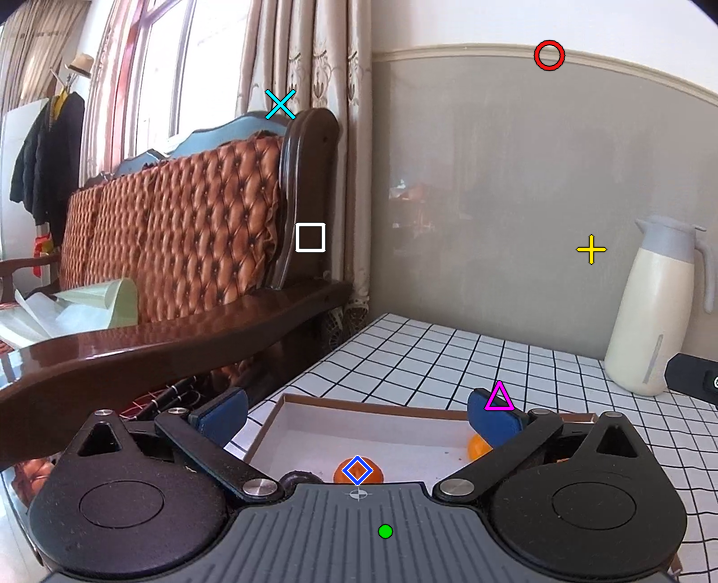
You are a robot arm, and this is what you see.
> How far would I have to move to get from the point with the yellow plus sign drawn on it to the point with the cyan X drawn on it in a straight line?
about 0.669 meters
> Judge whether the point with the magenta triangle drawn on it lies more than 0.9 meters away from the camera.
nope
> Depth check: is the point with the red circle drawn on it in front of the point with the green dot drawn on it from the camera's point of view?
nope
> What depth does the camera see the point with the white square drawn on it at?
about 0.588 meters
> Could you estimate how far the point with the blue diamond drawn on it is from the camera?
about 0.237 meters
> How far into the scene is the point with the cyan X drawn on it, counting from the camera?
about 0.599 meters
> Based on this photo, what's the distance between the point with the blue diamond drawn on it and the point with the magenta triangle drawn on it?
about 0.246 meters
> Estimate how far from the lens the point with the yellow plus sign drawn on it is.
about 0.477 meters
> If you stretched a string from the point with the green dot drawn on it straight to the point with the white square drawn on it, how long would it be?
about 0.572 meters
